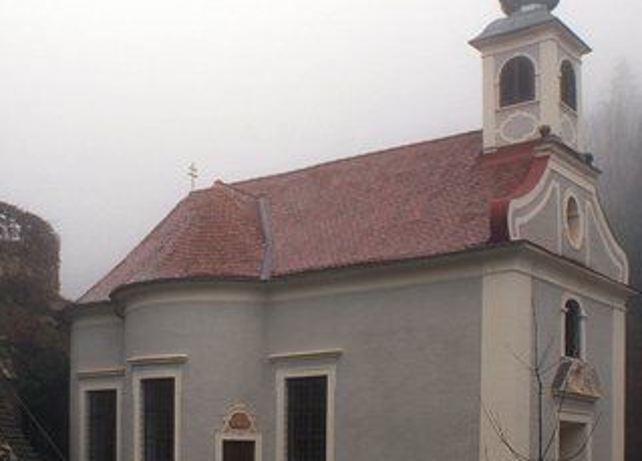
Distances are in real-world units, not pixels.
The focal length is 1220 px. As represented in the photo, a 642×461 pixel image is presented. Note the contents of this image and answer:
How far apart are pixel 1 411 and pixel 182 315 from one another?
540 centimetres

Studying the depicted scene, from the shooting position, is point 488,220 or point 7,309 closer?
point 488,220

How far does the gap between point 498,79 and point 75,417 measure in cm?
1304

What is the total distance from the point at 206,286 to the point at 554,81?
8.70 meters

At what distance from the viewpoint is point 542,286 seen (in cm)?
2456

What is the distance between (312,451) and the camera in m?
26.2

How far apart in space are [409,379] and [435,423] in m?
1.05

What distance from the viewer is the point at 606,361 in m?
28.0

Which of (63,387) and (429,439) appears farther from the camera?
(63,387)

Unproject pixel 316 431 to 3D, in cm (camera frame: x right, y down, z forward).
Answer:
(-10, 428, 2623)

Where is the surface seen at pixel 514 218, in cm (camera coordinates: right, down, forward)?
(368, -24, 2374)

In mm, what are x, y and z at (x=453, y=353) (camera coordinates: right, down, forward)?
(2558, 2371, 24071)

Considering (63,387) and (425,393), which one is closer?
(425,393)

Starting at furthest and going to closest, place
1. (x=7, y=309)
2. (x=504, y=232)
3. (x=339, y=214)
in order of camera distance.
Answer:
(x=7, y=309) → (x=339, y=214) → (x=504, y=232)

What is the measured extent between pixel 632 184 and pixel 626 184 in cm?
604

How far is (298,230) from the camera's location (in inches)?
1114

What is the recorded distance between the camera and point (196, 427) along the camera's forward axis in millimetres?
26441

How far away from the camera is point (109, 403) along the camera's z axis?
29291mm

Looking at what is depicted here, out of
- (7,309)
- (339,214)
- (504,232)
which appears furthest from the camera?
(7,309)

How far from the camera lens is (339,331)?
85.4 feet

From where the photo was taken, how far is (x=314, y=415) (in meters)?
26.4

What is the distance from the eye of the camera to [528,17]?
88.0ft

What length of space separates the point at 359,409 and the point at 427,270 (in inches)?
129
